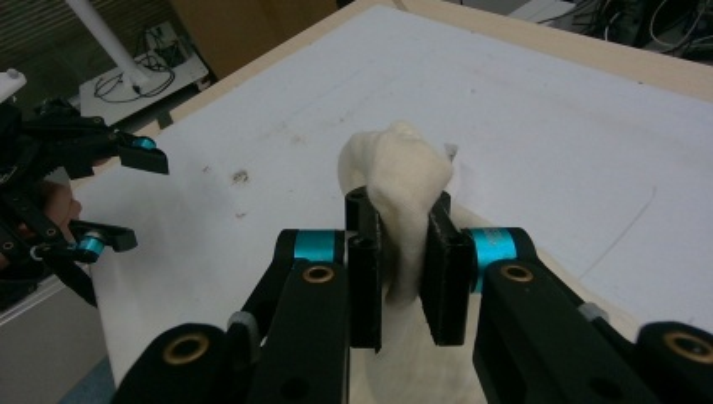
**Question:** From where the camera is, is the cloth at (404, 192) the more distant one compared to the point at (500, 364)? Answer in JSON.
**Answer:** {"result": true}

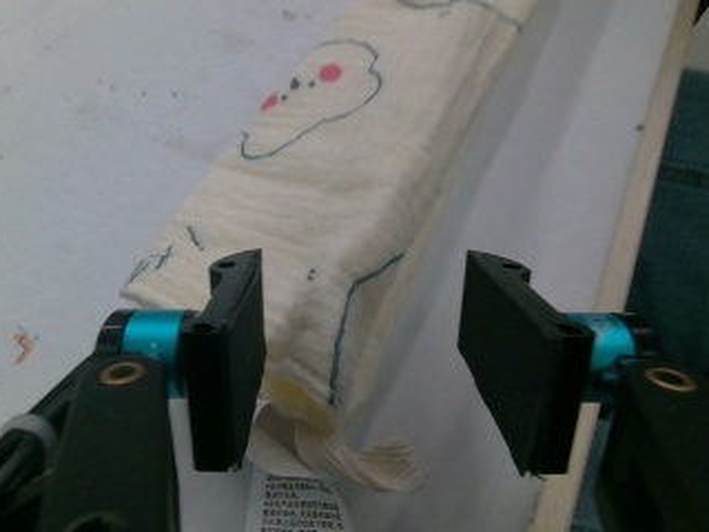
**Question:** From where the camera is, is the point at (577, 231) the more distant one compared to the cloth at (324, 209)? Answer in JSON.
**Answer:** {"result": true}

